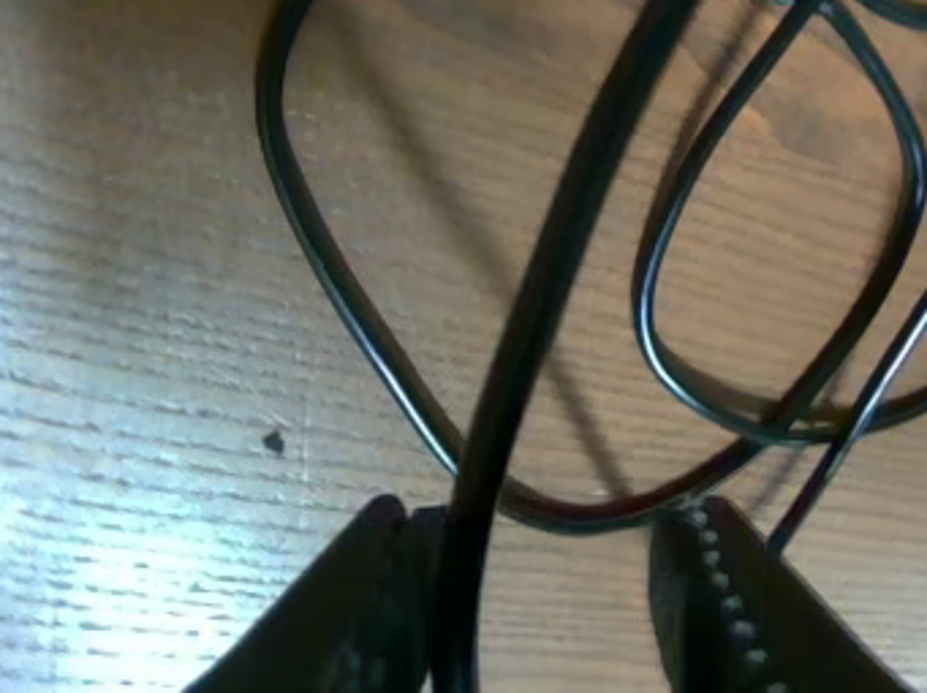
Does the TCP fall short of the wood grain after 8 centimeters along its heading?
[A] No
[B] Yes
[A]
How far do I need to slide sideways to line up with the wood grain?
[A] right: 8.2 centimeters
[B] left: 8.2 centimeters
[B]
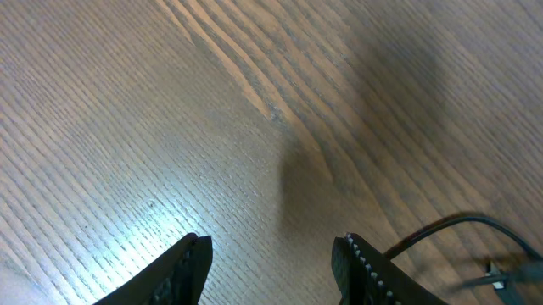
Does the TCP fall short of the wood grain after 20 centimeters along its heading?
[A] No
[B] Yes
[A]
